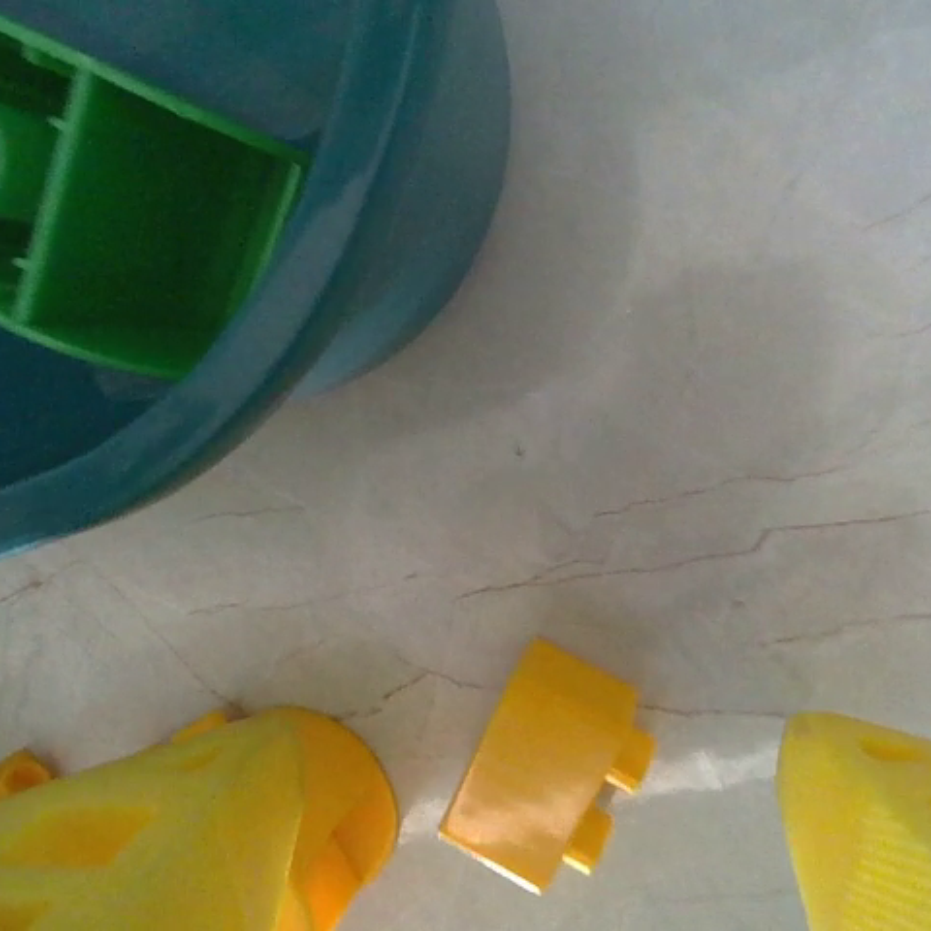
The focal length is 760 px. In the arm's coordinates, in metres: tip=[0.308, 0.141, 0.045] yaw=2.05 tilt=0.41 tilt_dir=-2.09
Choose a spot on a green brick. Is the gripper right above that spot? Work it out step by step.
Green brick: pixel (88, 214)
Going straight down, the gripper lands at: (566, 690)
Offset right in the image ≈ -0.049 m
Offset up in the image ≈ 0.065 m
Image right, in the arm's axes = (cos(yaw), sin(yaw)) = (cos(2.05), sin(2.05)) = (-0.461, 0.887)
Image up, in the arm's axes = (-sin(yaw), cos(yaw)) = (-0.887, -0.461)
Move = offset right × image right + offset up × image up = -0.049 × (-0.461, 0.887) + 0.065 × (-0.887, -0.461) = (-0.035, -0.073) m
Goal = tip + move = (0.308, 0.141) + (-0.035, -0.073) = (0.273, 0.068) m
Distance to move = √((-0.035)² + (-0.073)²) = 0.081 m
Lined up (within 0.02 m)? 0.081 ≥ 0.02, so no
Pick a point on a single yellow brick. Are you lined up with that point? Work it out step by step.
Single yellow brick: pixel (538, 786)
Going straight down, the gripper lands at: (566, 690)
Offset right in the image ≈ -0.003 m
Offset up in the image ≈ -0.015 m
Image right, in the arm's axes = (cos(yaw), sin(yaw)) = (cos(2.05), sin(2.05)) = (-0.461, 0.887)
Image up, in the arm's axes = (-sin(yaw), cos(yaw)) = (-0.887, -0.461)
Move = offset right × image right + offset up × image up = -0.003 × (-0.461, 0.887) + (-0.015) × (-0.887, -0.461) = (0.015, 0.004) m
Goal = tip + move = (0.308, 0.141) + (0.015, 0.004) = (0.323, 0.145) m
Distance to move = √(0.015² + 0.004²) = 0.016 m
Lined up (within 0.02 m)? 0.016 < 0.02, so yes
